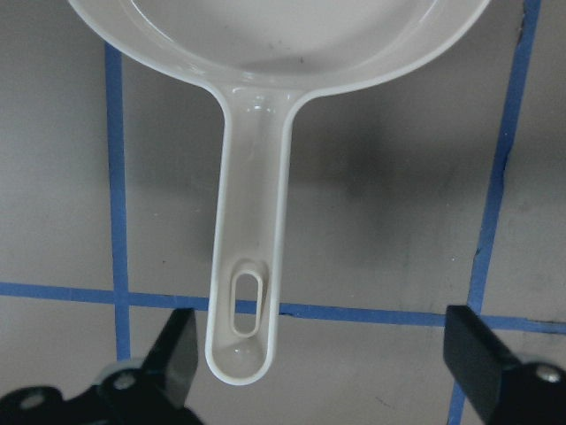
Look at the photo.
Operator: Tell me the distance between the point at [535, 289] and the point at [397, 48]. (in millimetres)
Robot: 182 millimetres.
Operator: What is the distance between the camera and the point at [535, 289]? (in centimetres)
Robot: 27.5 centimetres.
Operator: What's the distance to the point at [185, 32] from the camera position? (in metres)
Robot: 0.234 metres.
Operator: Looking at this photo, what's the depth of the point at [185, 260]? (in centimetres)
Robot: 27.4 centimetres.
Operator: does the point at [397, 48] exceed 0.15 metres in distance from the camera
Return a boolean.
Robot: True
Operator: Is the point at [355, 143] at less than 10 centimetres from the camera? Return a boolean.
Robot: False
